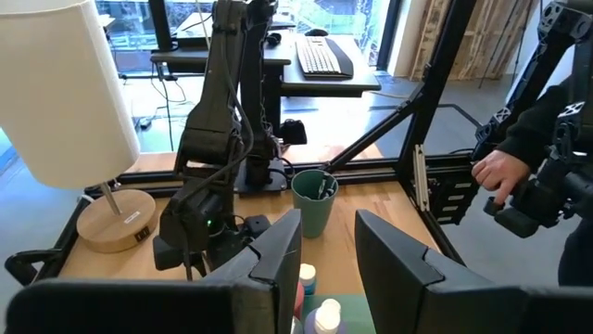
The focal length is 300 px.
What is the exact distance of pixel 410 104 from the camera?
626 millimetres

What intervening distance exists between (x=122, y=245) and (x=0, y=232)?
1.630m

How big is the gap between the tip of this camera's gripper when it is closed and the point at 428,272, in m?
0.050

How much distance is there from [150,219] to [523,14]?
13.578ft

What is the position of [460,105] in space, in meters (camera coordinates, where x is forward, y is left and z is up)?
(3.091, -1.667, 0.670)

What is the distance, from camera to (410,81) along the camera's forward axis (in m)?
3.458

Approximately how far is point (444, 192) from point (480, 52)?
3.394 meters

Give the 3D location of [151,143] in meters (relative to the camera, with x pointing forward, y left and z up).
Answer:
(2.161, 1.070, 0.193)

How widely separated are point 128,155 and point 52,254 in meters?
0.231

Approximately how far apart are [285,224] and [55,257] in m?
0.619

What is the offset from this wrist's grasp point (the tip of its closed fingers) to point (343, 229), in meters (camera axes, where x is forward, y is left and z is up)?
(0.522, -0.082, -0.106)

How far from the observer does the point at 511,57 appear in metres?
3.484

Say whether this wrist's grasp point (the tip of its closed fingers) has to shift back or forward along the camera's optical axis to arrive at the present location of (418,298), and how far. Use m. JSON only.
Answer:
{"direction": "back", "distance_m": 0.050}

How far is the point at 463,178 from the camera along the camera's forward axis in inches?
30.85

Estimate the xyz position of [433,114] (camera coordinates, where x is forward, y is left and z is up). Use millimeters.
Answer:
(643, -288, 119)

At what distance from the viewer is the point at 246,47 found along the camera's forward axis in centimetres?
51.2

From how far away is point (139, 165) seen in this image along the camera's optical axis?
743 millimetres

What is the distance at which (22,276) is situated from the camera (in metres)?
0.517

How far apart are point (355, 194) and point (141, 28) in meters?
3.109

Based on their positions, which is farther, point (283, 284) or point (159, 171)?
point (159, 171)

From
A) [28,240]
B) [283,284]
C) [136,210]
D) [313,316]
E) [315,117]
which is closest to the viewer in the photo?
[283,284]

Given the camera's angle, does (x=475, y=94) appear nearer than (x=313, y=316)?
No

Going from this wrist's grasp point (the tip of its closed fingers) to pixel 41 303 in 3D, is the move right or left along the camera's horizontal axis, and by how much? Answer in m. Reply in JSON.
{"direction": "left", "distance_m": 0.041}

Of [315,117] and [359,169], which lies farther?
[315,117]

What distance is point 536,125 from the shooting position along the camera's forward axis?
1.739ft

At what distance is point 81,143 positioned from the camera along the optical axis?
16.40 inches

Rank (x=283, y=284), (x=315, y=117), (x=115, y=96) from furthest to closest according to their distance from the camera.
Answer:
(x=315, y=117) > (x=115, y=96) > (x=283, y=284)
